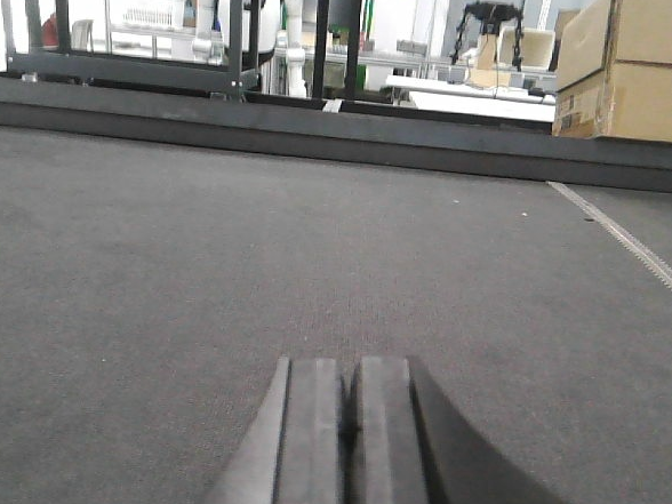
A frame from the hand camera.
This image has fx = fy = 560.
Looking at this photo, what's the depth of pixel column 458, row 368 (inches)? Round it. Roughly 16 in.
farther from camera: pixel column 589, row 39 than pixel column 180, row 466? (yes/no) Yes.
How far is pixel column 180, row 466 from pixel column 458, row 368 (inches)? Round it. Roughly 8 in.
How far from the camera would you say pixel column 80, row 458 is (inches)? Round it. Roughly 12 in.
